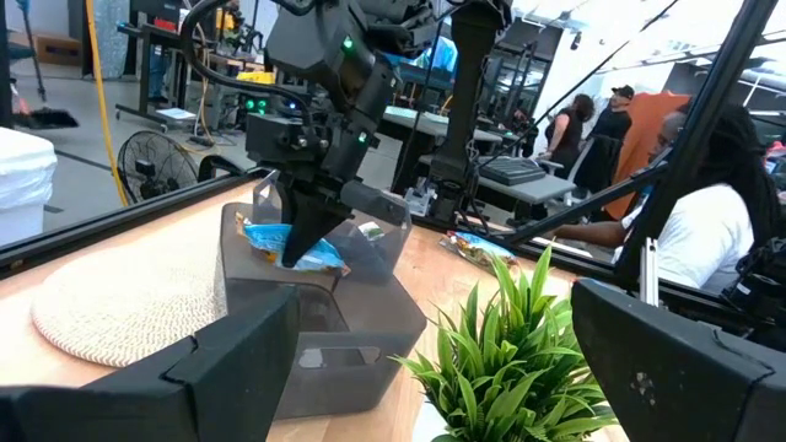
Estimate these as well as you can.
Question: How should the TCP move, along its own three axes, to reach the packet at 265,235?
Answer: Left: 5.1 in, then down: 3.0 in, then forward: 9.3 in

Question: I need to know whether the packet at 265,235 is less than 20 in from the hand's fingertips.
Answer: Yes

